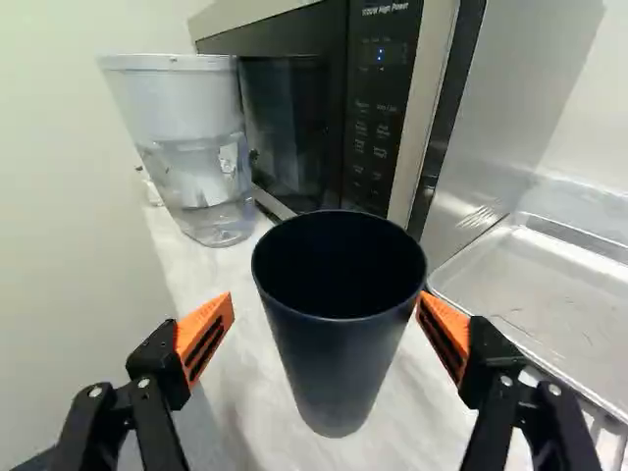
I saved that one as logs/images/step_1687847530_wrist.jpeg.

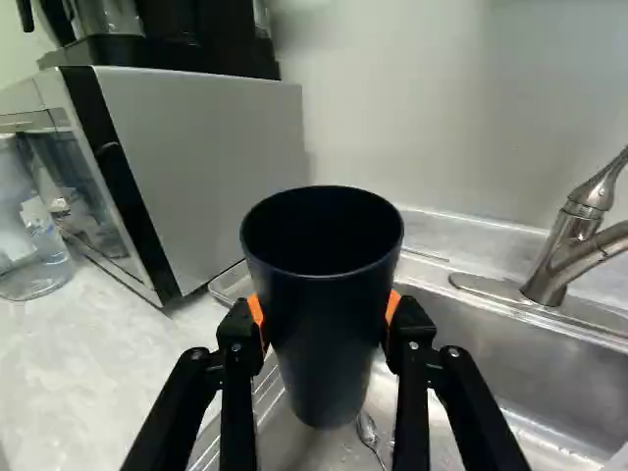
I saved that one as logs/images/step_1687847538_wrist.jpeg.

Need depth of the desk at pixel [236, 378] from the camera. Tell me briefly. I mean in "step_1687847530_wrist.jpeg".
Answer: I'd say 22.7cm.
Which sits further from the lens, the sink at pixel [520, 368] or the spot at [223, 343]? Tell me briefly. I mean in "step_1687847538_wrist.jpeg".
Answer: Probably the sink at pixel [520, 368].
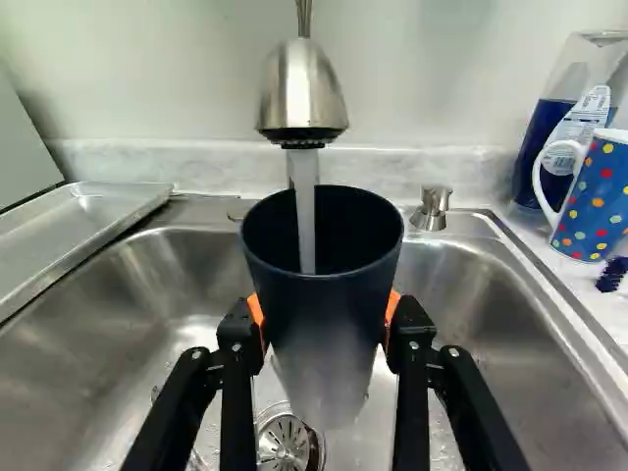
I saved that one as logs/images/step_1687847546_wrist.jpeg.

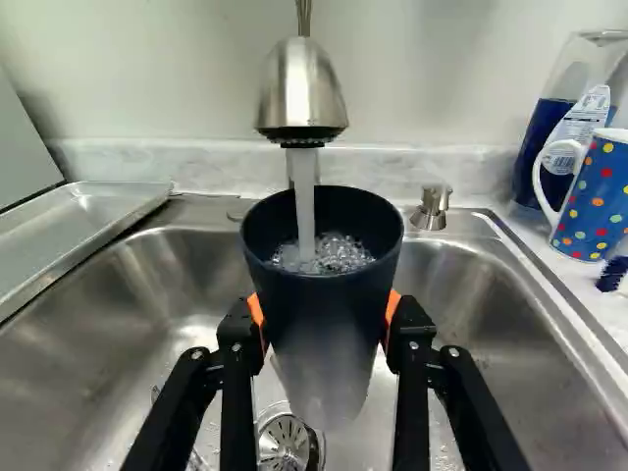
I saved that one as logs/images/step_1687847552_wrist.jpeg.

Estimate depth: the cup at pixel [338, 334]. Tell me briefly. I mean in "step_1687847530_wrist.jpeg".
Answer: Roughly 9.0cm.
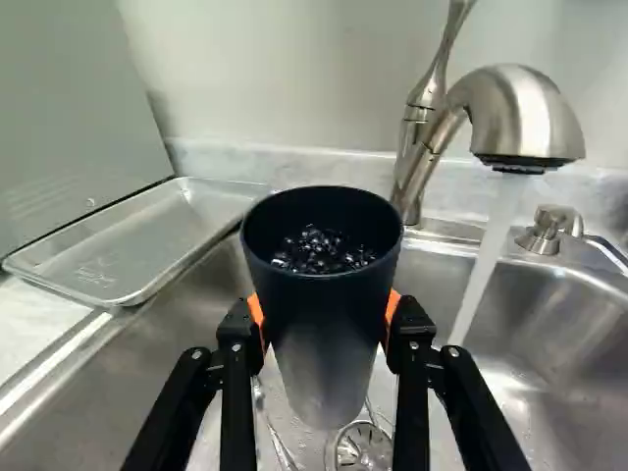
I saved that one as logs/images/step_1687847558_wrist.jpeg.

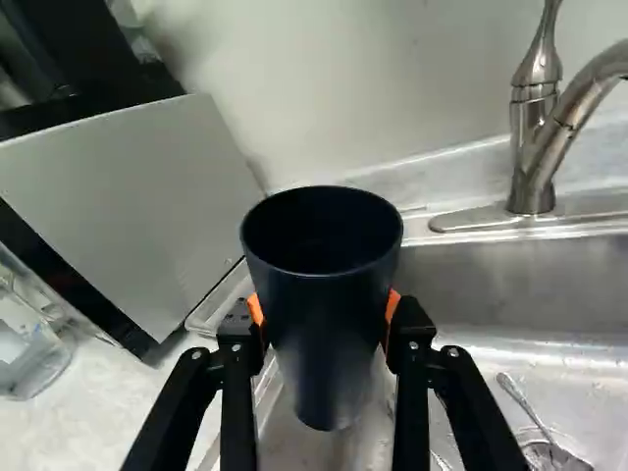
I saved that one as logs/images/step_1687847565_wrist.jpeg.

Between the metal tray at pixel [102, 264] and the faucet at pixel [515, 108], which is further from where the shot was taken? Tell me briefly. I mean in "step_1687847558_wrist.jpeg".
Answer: Looks like the metal tray.
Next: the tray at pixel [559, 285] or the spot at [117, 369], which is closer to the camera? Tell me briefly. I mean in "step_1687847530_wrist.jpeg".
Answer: The tray at pixel [559, 285] is the nearer one.
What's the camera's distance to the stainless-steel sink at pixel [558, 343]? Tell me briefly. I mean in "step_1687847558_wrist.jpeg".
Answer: Maybe 30.9cm.
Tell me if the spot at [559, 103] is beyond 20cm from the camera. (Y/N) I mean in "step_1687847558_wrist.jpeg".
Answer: N.
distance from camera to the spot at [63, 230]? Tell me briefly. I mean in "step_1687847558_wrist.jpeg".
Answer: It's about 33.0cm away.
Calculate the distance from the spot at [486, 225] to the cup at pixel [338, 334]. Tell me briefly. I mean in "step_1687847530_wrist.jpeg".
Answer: ~37.1cm
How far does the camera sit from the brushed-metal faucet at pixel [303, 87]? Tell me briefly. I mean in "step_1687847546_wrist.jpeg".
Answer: Roughly 11.5cm from the viewpoint.
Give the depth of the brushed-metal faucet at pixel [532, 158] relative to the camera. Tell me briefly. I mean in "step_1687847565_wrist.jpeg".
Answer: Approximately 26.5cm.
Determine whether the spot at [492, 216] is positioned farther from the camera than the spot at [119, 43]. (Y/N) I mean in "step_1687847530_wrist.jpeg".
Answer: N.
